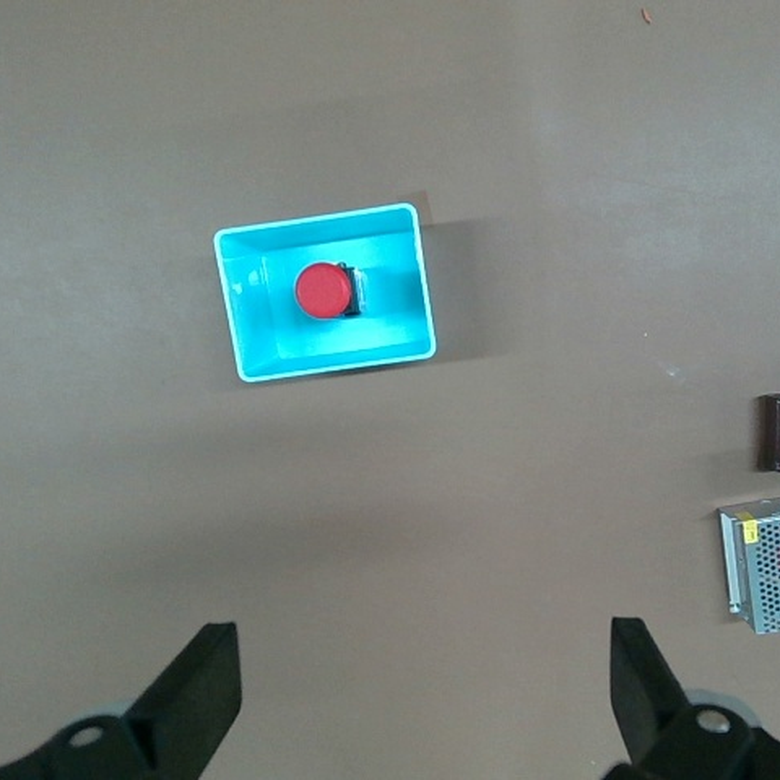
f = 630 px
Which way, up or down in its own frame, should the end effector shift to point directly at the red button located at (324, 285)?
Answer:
up
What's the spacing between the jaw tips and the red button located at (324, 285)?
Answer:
roughly 31.6cm
